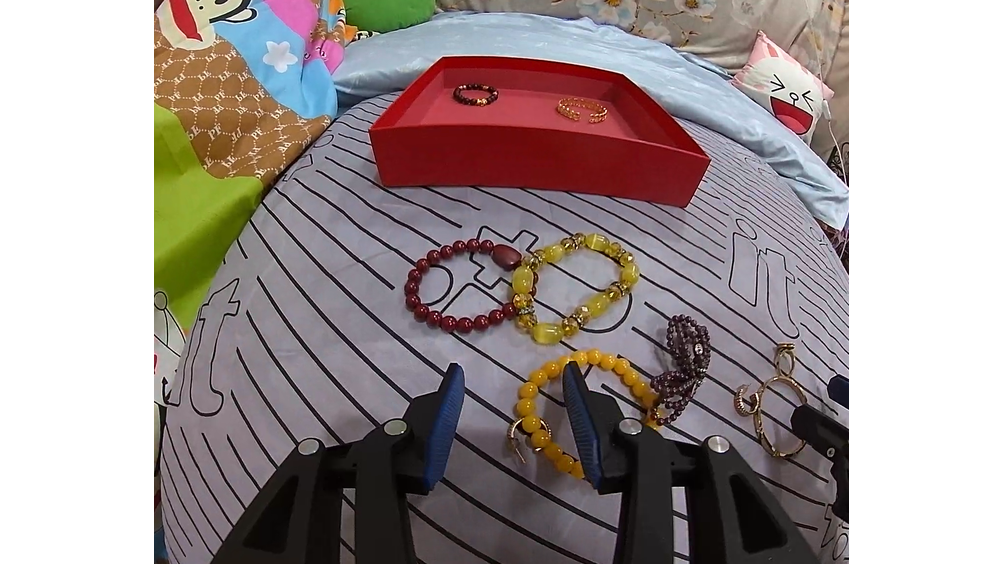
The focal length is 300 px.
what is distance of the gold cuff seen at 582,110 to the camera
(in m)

~0.310 meters

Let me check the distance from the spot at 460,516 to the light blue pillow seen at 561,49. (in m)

~0.623 meters

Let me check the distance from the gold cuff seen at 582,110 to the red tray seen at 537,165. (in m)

~0.191 meters

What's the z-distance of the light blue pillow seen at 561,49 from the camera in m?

~0.424 meters

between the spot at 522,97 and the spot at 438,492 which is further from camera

The spot at 522,97

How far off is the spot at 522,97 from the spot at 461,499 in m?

~0.386 meters

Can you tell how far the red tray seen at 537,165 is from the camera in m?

~0.188 meters

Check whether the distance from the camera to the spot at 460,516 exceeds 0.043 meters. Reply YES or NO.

YES

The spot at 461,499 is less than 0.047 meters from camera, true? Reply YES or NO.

NO

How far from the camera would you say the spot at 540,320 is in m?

~0.146 meters

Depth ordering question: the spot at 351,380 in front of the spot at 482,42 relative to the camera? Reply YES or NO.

YES

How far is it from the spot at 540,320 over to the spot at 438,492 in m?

~0.092 meters

